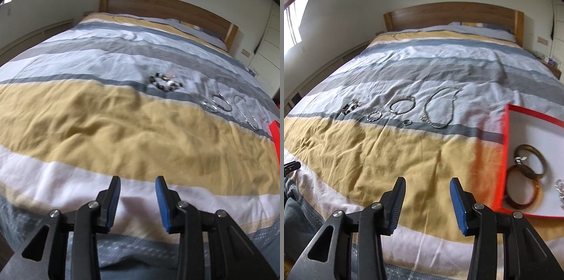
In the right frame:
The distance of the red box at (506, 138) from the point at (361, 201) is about 0.266 metres.
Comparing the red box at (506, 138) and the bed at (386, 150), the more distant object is the bed.
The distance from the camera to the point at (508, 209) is 0.148 metres.
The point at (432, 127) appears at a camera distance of 0.268 metres.
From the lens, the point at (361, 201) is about 0.190 metres away.
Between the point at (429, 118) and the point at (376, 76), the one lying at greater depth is the point at (376, 76).
